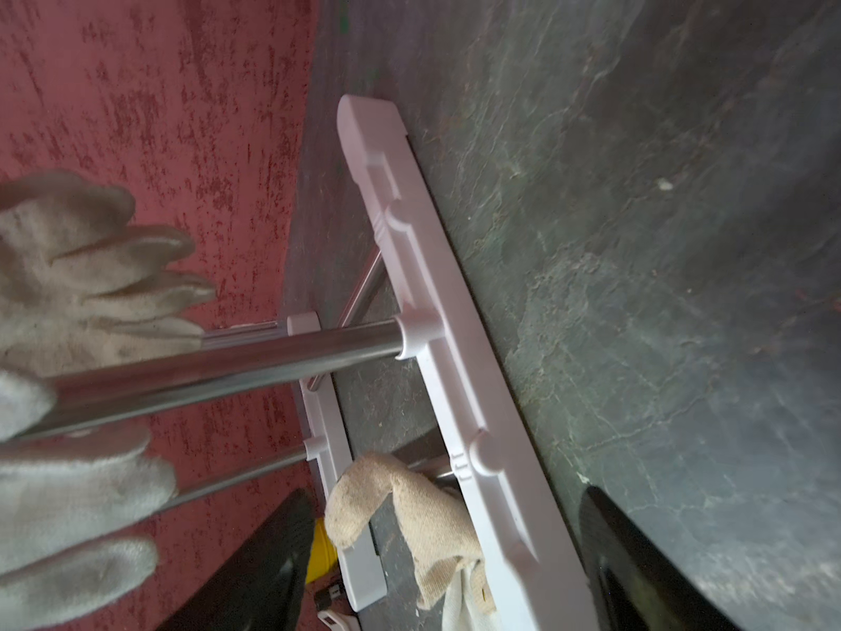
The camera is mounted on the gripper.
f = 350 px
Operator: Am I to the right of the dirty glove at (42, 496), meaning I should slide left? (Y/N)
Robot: Y
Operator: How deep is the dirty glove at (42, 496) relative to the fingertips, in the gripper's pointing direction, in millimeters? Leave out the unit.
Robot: 26
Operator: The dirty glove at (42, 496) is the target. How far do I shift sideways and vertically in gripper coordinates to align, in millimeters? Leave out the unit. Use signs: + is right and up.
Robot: [-153, -31]
